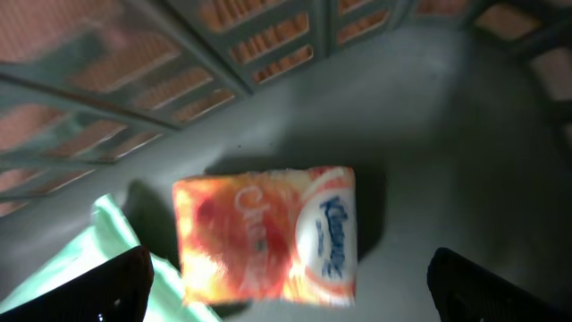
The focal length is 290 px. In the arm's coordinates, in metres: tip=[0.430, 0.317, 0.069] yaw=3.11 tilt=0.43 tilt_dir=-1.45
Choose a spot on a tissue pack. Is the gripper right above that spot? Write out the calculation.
Tissue pack: at (267, 233)
Spot straight below the gripper: (288, 248)
Error right in the picture ≈ -0.007 m
Error up in the picture ≈ 0.006 m
Picture right, in the arm's axes = (cos(yaw), sin(yaw)) = (cos(3.11), sin(3.11)) = (-1.000, 0.032)
Picture up, in the arm's axes = (-sin(yaw), cos(yaw)) = (-0.032, -1.000)
Move = error right × picture right + error up × picture up = -0.007 × (-1.000, 0.032) + 0.006 × (-0.032, -1.000) = (0.007, -0.006) m
Goal = tip + move = (0.430, 0.317) + (0.007, -0.006) = (0.437, 0.311) m
Length of the move = √(0.007² + (-0.006)²) = 0.009 m
Lined up (within 0.02 m)? 0.009 < 0.02, so yes
